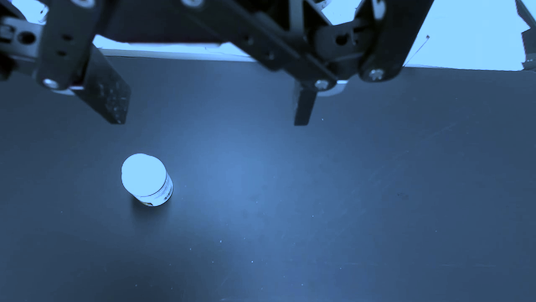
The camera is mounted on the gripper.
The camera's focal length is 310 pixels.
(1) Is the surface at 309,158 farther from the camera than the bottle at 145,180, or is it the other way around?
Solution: surface at 309,158
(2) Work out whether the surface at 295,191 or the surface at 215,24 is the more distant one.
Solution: surface at 295,191
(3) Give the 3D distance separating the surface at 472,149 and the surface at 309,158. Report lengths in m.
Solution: 0.323
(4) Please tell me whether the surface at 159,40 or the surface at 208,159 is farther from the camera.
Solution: surface at 208,159
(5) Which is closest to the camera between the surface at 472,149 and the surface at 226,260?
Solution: surface at 226,260
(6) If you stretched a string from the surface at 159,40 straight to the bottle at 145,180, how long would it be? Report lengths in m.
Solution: 0.341
